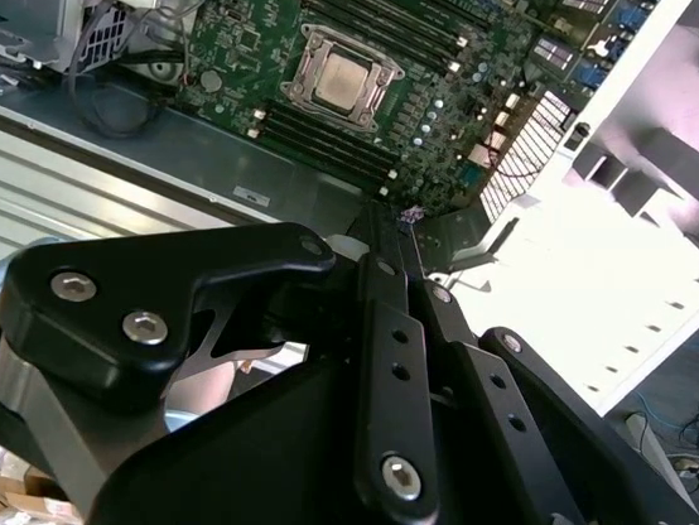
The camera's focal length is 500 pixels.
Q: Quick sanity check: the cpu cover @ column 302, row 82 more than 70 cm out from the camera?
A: No
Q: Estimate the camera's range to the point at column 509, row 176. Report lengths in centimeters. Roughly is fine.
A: 43
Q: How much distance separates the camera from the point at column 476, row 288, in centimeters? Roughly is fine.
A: 41
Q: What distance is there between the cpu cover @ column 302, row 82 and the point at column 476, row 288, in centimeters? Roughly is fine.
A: 25
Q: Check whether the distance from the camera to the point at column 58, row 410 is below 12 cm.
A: Yes
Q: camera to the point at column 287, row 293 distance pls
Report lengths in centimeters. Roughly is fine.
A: 11
